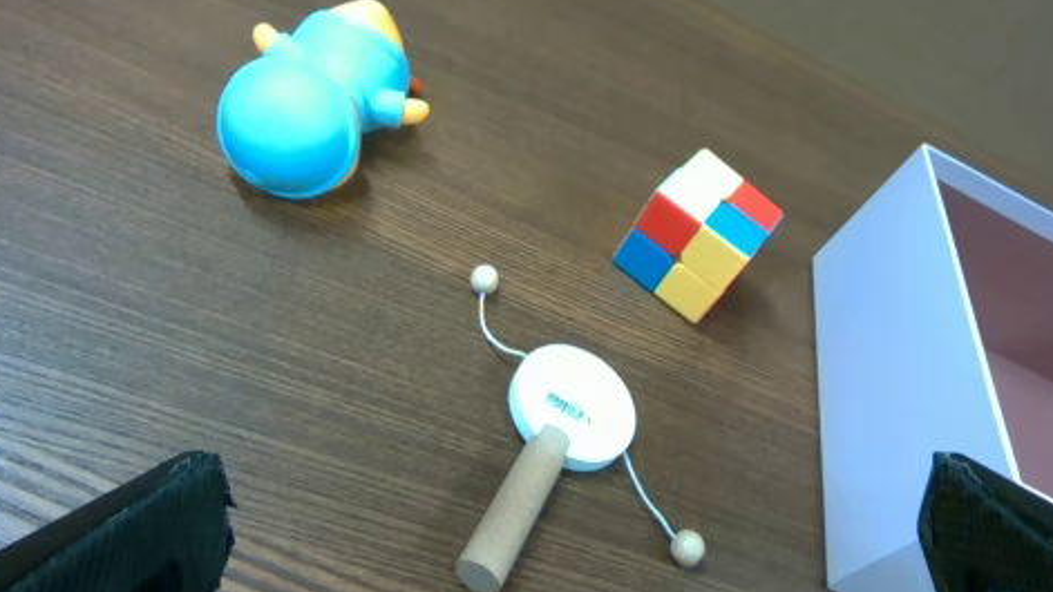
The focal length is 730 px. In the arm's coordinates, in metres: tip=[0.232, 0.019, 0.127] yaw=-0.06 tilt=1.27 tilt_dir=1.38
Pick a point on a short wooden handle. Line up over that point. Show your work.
Short wooden handle: pixel (495, 546)
Spot straight below the gripper: below the picture
Error right in the picture ≈ 0.029 m
Error up in the picture ≈ 0.042 m
Picture right, in the arm's axes = (cos(yaw), sin(yaw)) = (cos(-0.06), sin(-0.06)) = (0.998, -0.060)
Picture up, in the arm's axes = (-sin(yaw), cos(yaw)) = (0.060, 0.998)
Move = error right × picture right + error up × picture up = 0.029 × (0.998, -0.060) + 0.042 × (0.060, 0.998) = (0.031, 0.040) m
Target = tip + move = (0.232, 0.019) + (0.031, 0.040) = (0.263, 0.059) m
Distance to move = √(0.031² + 0.040²) = 0.051 m
Already lined up (within 0.02 m)? 0.051 ≥ 0.02, so no
